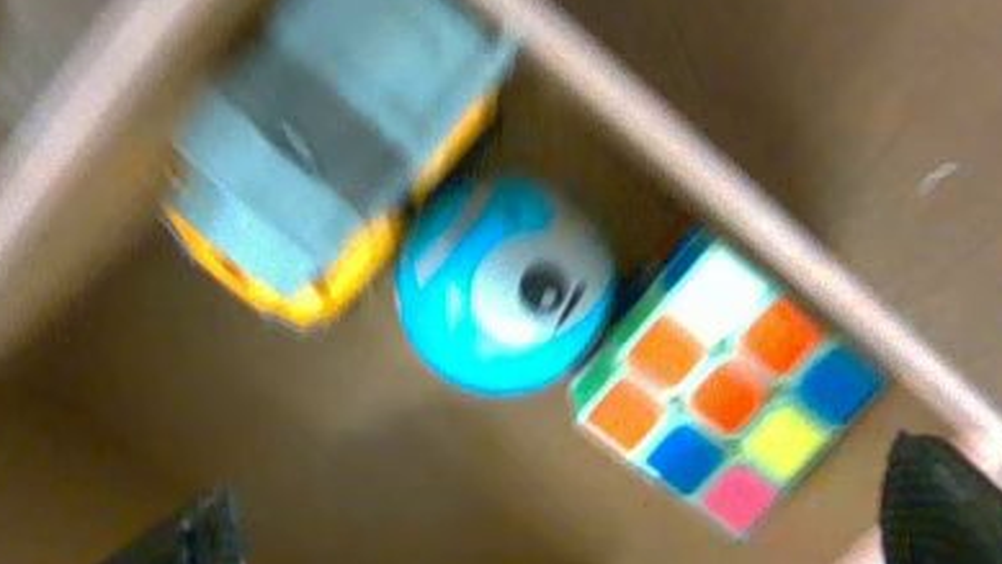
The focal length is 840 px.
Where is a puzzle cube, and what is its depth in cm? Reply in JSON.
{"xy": [722, 387], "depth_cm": 21.3}
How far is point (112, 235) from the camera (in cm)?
24.1
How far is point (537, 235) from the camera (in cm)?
21.5
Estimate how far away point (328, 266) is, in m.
0.196
